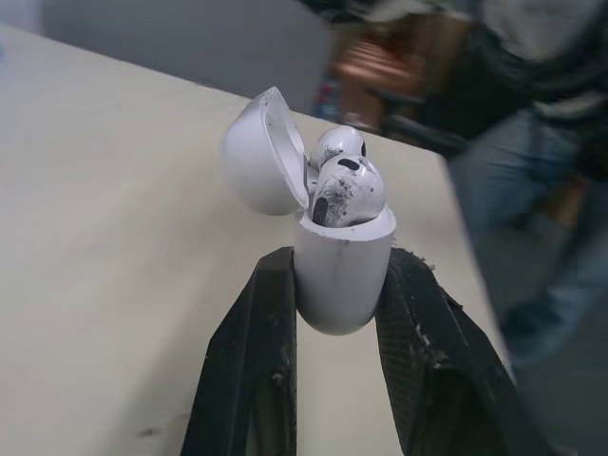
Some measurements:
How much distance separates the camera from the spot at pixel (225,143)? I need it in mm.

70

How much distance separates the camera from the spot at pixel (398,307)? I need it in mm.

69

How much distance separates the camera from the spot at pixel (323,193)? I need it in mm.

70

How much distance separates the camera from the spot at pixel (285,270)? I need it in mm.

76

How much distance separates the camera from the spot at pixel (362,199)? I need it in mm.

69

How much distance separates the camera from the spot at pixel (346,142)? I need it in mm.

102

